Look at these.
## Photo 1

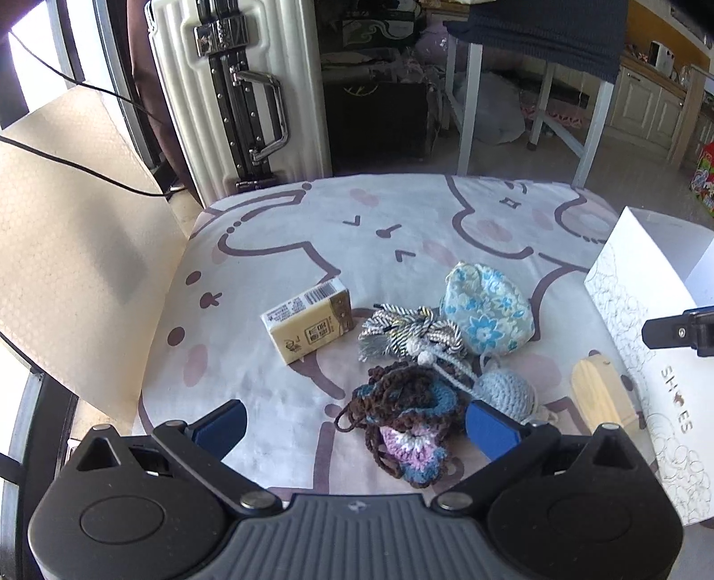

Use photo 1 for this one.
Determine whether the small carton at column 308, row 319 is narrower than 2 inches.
no
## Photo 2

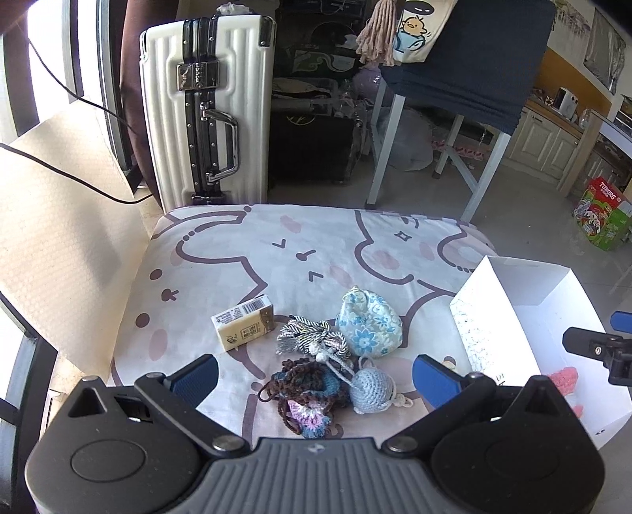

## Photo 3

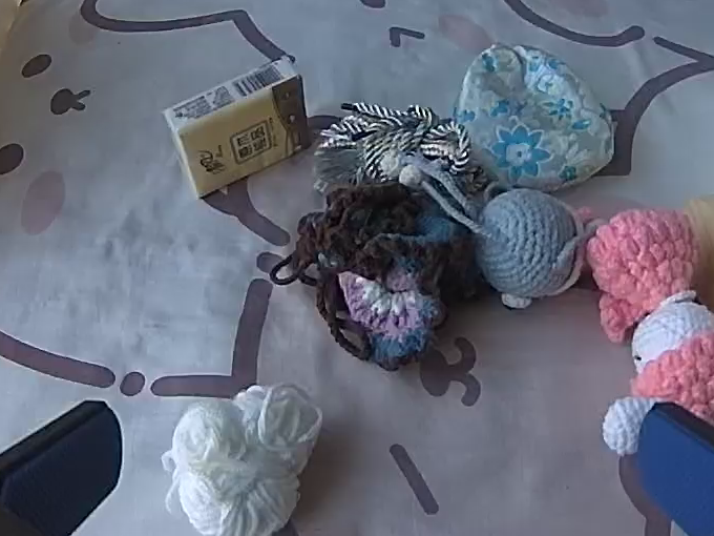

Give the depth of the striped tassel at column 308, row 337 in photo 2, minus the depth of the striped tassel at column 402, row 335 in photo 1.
3.2 inches
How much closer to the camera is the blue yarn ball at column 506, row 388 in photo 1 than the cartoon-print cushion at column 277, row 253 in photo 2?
10.4 inches
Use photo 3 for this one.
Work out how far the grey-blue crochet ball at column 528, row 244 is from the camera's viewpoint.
13.9 inches
